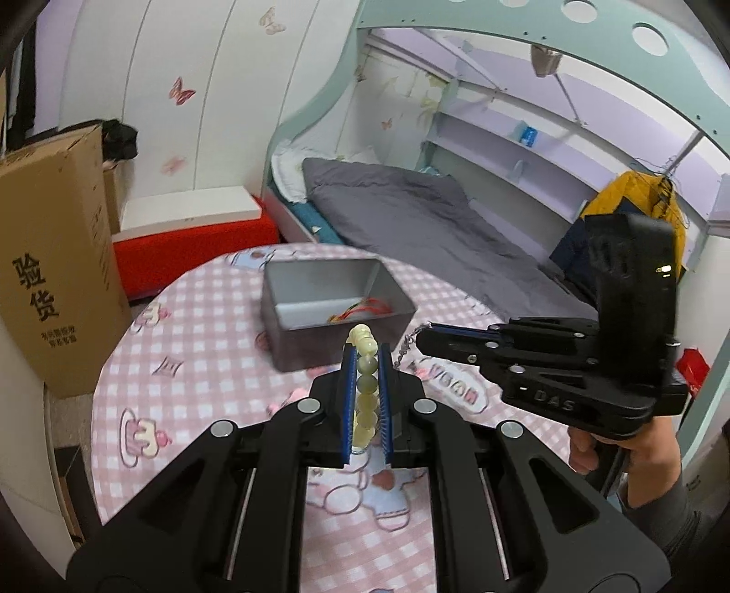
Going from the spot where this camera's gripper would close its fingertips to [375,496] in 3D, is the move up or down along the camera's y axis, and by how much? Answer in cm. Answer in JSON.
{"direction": "down", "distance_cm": 14.0}

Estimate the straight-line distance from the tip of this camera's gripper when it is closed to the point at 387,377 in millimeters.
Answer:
38

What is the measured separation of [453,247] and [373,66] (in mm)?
1123

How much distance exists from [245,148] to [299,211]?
1.563 feet

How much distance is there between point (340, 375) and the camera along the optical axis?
95 mm

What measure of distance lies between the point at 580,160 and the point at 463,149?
0.79 m

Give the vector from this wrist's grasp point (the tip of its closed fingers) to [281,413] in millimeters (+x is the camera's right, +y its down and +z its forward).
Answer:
(-25, 5, -56)

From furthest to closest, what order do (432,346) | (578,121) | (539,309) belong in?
(578,121) → (539,309) → (432,346)

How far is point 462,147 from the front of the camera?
1.68 m

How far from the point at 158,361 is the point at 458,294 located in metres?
0.44

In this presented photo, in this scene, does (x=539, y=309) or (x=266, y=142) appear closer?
(x=539, y=309)

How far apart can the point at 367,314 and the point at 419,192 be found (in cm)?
126.3

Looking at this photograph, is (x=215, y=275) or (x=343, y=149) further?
(x=343, y=149)

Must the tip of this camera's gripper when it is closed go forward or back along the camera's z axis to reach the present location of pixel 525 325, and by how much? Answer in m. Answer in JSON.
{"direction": "forward", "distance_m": 0.042}

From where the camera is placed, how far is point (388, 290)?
33.1 cm

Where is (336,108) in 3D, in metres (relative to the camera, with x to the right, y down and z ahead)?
(-0.168, -0.935, 1.324)

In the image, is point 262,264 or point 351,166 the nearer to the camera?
point 262,264

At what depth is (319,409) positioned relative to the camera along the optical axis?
7.7cm

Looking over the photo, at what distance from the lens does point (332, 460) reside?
0.07 m

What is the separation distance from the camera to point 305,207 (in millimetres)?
1172

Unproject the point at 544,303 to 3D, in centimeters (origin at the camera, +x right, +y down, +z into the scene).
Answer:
(69.3, 8.6, 94.9)

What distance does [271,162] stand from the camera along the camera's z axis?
1254 millimetres

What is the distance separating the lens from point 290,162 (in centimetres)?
126.7

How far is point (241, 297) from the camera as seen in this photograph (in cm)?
31.2

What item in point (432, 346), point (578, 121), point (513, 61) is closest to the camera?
point (432, 346)

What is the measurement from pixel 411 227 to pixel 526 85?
4.233 ft

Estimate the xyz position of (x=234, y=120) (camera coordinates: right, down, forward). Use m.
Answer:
(-0.619, -0.748, 1.057)
